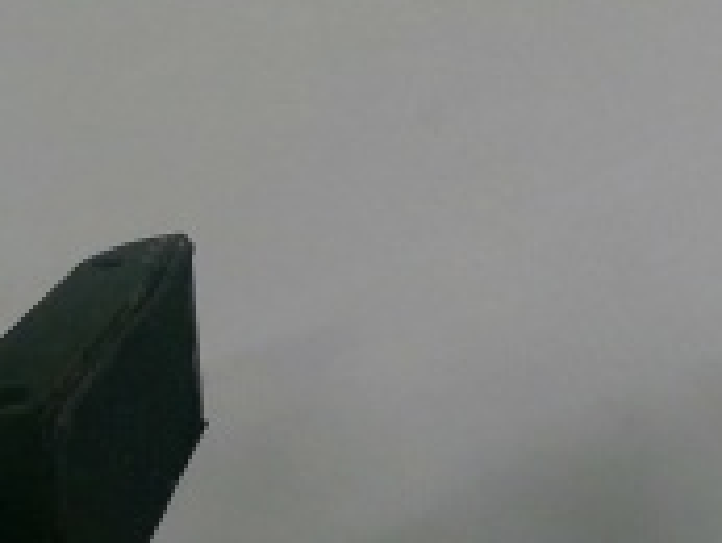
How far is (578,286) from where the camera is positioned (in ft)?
0.65

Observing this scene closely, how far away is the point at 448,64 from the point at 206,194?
0.256 feet

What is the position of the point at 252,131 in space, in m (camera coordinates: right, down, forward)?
(-0.027, -0.036, 0.232)

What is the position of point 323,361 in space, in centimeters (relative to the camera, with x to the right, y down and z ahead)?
(-0.7, 1.8, 18.6)

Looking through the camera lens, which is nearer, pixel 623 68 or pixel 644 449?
pixel 644 449

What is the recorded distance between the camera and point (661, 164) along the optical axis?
219 millimetres

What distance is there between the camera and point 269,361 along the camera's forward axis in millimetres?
186

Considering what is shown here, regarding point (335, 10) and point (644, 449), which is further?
point (335, 10)

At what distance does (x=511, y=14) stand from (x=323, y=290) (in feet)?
0.37

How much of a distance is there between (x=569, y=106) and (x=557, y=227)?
0.143 feet

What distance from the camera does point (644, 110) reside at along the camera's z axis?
0.23 m

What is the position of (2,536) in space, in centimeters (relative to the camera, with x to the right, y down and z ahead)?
(-2.6, 2.0, 6.9)

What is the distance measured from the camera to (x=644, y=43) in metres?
0.25

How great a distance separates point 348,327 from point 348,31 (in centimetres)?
10.5

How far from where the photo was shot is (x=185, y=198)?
21.7cm

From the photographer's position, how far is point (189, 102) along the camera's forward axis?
9.43 inches

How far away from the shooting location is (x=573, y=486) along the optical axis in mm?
167

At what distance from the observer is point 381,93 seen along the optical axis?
24.0 cm

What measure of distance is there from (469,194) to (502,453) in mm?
69

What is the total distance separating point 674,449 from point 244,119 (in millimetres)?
133

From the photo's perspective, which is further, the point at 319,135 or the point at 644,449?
the point at 319,135
